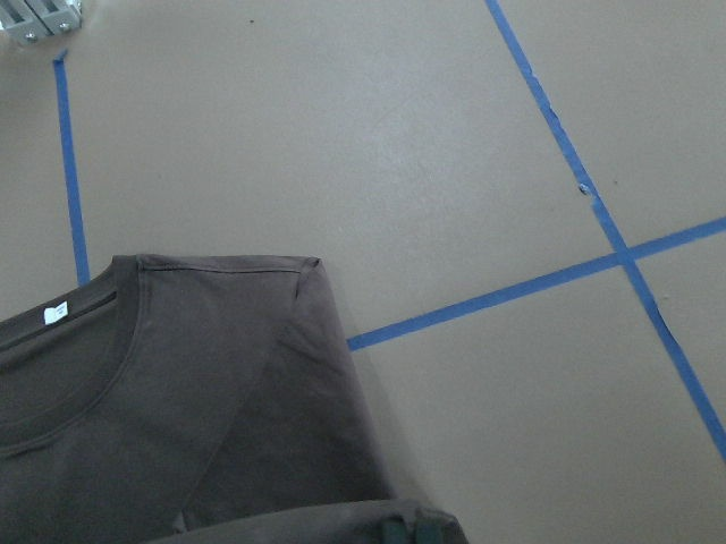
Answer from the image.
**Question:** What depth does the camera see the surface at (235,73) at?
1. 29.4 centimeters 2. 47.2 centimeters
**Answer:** 2.

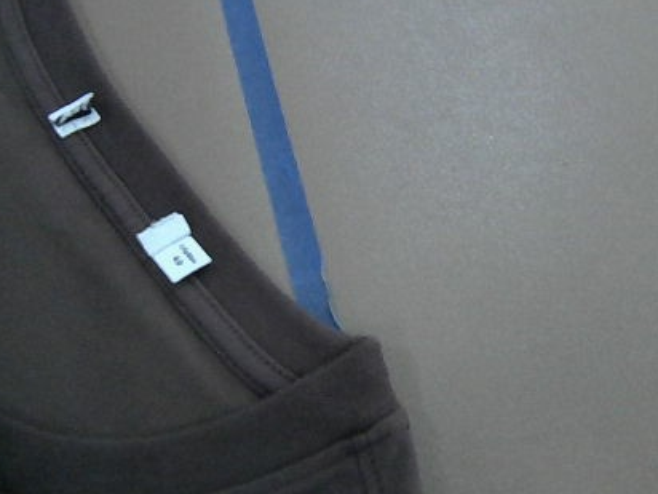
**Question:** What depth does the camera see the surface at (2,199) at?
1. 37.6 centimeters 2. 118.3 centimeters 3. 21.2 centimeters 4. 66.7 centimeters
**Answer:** 3.

